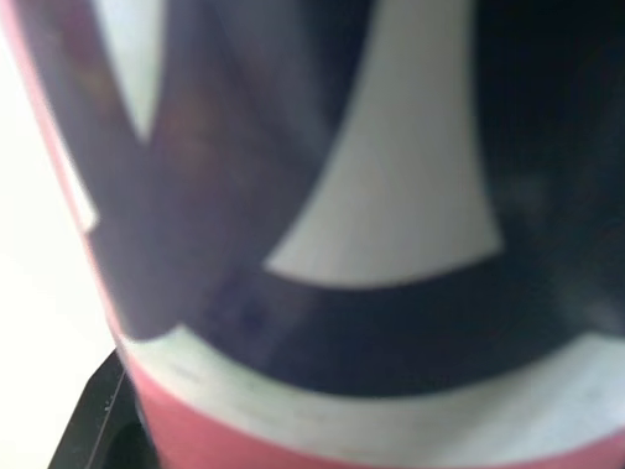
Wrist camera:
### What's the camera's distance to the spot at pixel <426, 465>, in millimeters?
60 mm

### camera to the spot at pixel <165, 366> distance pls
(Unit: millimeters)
64 mm

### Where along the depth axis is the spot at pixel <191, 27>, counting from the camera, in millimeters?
47 mm

